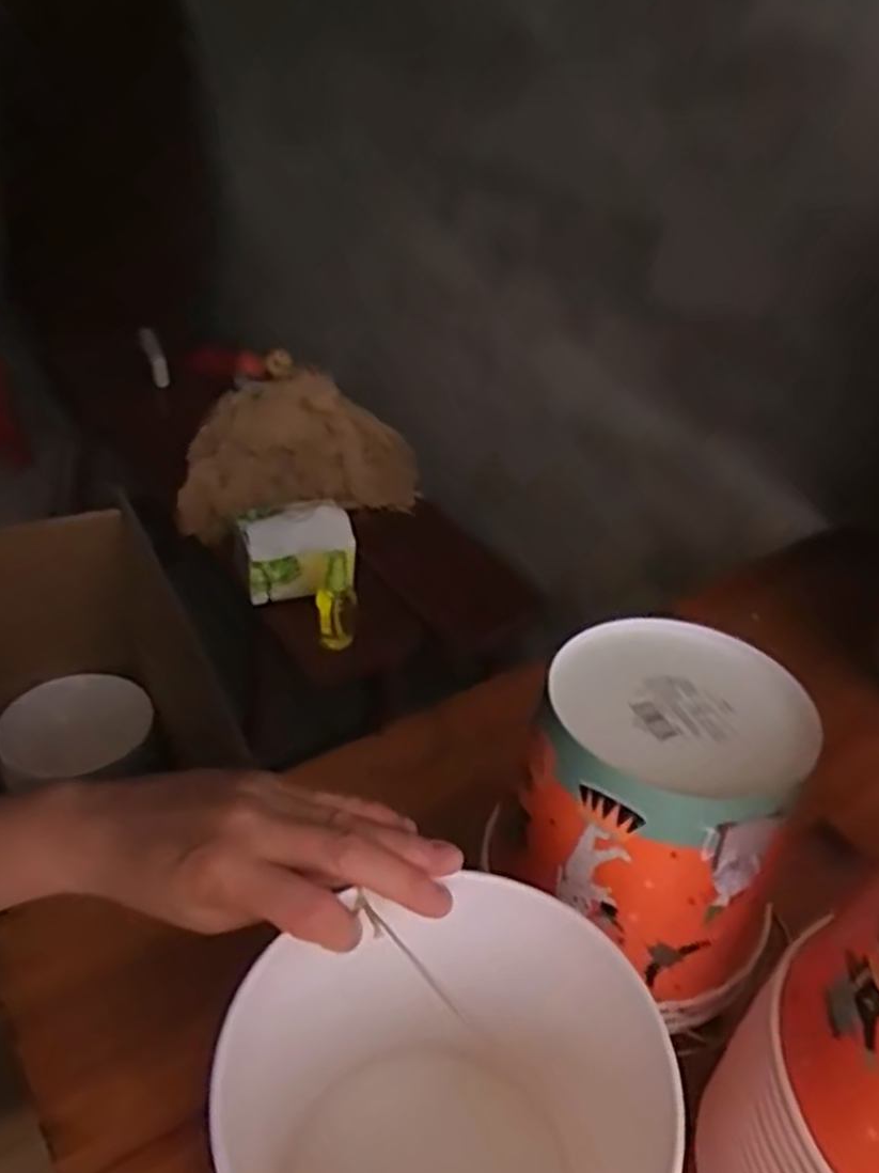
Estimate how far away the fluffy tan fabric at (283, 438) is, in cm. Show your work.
Opposite edges: (177, 496), (419, 494)
Physical size ≈ 34.1 cm
Size in the image = sqrt((419 - 177)^2 + (496 - 494)^2) = 242 px
Focal length ≈ 850 px
Depth = focal length * physical size / size in the image = 850 * 34.1 / 242 = 119.8 cm
